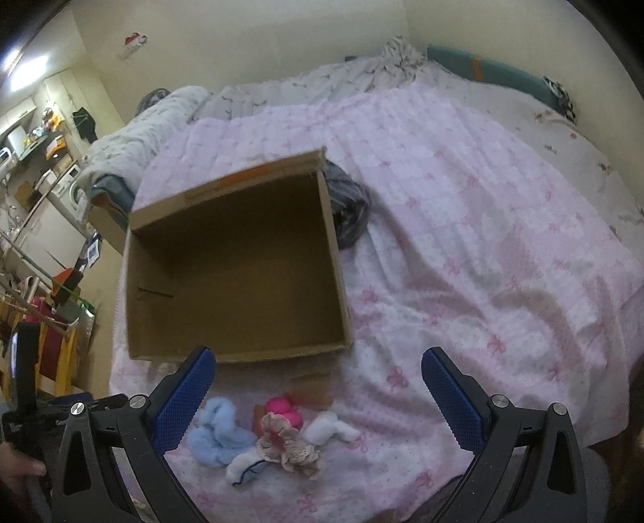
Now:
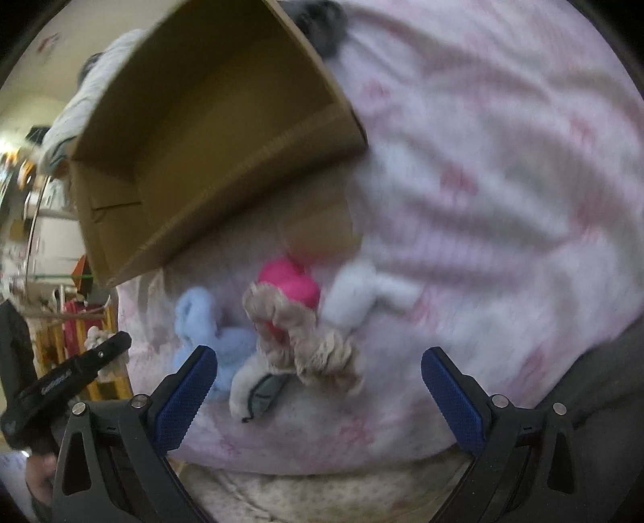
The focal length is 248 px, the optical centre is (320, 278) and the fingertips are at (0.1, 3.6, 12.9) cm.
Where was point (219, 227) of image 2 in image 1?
[244, 364]
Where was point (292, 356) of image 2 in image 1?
[281, 453]
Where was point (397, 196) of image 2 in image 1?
[360, 381]
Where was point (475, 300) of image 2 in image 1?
[392, 442]
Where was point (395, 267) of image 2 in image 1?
[349, 418]
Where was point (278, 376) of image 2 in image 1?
[267, 462]
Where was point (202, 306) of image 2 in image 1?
[228, 410]
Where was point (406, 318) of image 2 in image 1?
[349, 445]
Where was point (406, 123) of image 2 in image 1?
[379, 332]
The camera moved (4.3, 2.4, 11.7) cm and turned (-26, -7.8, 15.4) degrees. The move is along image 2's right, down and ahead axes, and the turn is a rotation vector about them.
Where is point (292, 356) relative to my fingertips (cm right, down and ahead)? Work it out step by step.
In image 1: (281, 453)
Lens distortion: significant, but it mostly cancels in the depth
Without the rotation = (281, 453) rotated by (26, 7.8, -15.4) degrees = (345, 318)
Disparity in x = 345 - 292 = 53 px
Pixels from centre = 345 - 320 = 25 px
Depth = (focal length × move right - pixels from centre × move ahead) / disparity = (248 × 4.3 - 25 × 11.7) / 53 = (1066.4 - 292.5) / 53 = 773.9 / 53 = 14.6 cm
Right of the camera ≈ -1.7 cm
Down from the camera ≈ 4.8 cm
From the fingertips = (right, down, depth) - fingertips = (-1.7, 4.8, 14.6) - (0.1, 3.6, 12.9) = (-1.8, 1.2, 1.7) cm
If I closed now, would that point be between the fingertips? maybe
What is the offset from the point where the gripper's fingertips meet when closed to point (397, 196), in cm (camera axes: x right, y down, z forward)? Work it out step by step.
In image 1: (360, 381)
Lens distortion: too large to triangulate
Estimated depth ≈ 13.9 cm
Right of the camera ≈ 4.6 cm
Down from the camera ≈ -5.0 cm
From the fingertips = (right, down, depth) - fingertips = (4.6, -5.0, 13.9) - (0.1, 3.6, 12.9) = (4.5, -8.6, 1.0) cm
If I closed now, would that point be between the fingertips? no
